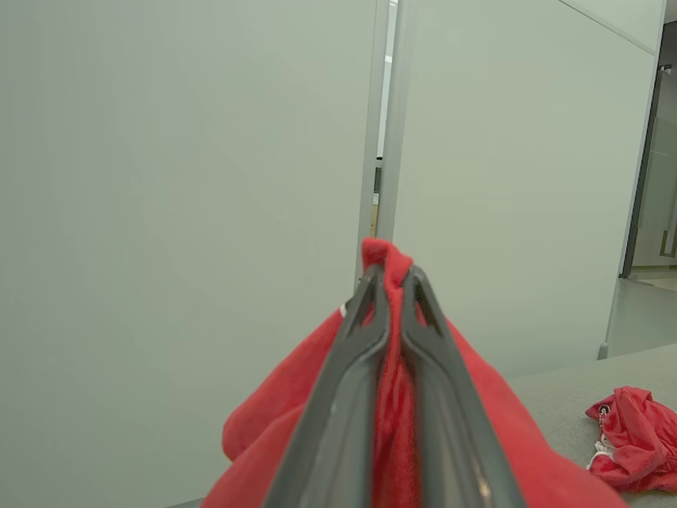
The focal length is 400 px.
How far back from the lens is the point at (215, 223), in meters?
Approximately 0.712 meters.
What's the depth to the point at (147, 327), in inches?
Approximately 27.3 inches.
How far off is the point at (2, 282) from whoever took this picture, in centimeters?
Approximately 60.0 centimeters.
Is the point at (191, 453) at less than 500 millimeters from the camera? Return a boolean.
False
